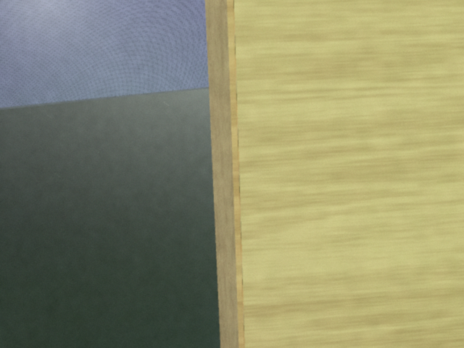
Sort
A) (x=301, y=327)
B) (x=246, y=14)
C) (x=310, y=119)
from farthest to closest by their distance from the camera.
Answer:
1. (x=301, y=327)
2. (x=310, y=119)
3. (x=246, y=14)

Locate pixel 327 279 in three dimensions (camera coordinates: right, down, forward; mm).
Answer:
(66, 73, 406)

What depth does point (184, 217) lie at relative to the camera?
1.10 m

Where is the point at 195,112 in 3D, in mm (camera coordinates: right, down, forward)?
(-66, -110, 1054)

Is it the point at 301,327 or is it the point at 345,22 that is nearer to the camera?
the point at 345,22

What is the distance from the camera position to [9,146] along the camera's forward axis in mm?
937

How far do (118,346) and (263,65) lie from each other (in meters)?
0.88

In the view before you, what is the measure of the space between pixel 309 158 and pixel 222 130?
0.09 metres

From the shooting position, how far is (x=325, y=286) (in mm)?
407

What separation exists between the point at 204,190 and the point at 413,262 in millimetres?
716

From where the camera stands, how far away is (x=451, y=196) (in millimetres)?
397

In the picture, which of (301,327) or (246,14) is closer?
(246,14)

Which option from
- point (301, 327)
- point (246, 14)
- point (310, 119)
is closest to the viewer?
point (246, 14)

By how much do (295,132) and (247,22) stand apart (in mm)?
74

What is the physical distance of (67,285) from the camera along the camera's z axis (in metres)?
1.04

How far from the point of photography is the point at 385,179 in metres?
0.39

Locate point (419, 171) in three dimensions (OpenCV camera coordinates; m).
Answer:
(0.124, -0.002, 0.390)

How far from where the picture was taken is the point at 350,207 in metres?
0.39

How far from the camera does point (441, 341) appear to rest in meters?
0.43

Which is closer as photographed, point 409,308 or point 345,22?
point 345,22

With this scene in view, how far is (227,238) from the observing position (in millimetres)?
463

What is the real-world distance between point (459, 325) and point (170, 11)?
366.6cm

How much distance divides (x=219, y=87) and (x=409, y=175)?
15.5 centimetres
